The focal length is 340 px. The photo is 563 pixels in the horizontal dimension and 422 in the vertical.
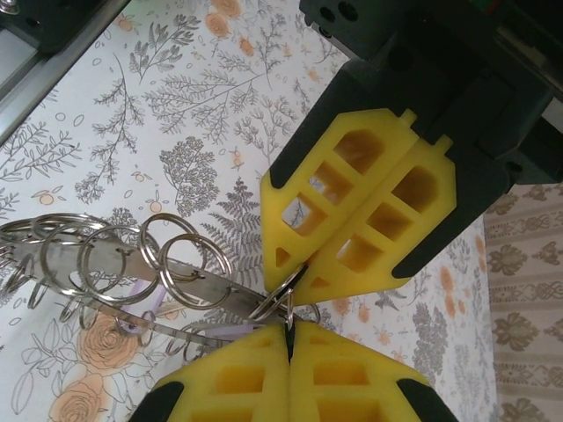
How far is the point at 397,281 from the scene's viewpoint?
9.7cm

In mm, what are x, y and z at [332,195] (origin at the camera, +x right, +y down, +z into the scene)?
(14, -4, 95)

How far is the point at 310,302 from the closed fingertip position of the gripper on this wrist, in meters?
0.015

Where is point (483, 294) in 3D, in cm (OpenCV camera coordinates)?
(36.1, 15.1, 61.6)

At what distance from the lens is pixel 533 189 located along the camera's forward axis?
27.97 inches

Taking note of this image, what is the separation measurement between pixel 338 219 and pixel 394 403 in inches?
1.87

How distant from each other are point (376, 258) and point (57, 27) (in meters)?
0.290

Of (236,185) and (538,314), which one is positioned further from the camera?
(538,314)

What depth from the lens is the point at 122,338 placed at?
0.229 m

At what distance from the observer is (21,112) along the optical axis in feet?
0.748

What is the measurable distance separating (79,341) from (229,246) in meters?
0.130

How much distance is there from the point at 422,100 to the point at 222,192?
247mm

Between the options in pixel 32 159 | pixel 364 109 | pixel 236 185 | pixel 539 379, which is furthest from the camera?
pixel 539 379

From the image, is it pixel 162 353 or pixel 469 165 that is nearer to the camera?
pixel 469 165

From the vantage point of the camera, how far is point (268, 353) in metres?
0.074

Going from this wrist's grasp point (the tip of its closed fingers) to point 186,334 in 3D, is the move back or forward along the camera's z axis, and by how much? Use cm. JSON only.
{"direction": "forward", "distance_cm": 15.7}

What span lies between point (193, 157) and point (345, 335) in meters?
0.239

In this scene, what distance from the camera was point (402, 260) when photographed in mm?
95

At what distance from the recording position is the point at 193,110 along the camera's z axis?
318 millimetres

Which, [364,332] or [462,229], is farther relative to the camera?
[364,332]

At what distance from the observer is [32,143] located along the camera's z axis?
226mm

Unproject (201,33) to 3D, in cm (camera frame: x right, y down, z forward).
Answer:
(-8.5, -18.1, 34.9)

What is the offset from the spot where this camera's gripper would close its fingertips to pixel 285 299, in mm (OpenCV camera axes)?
(-1, -9, 11)

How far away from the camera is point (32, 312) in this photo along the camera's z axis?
0.665 ft

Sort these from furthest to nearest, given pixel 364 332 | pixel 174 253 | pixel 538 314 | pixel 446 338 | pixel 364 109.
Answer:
pixel 538 314
pixel 446 338
pixel 364 332
pixel 174 253
pixel 364 109

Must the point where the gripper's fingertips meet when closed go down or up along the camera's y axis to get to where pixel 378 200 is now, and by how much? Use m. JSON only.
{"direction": "up", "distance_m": 0.038}

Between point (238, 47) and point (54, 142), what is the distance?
22.6 cm
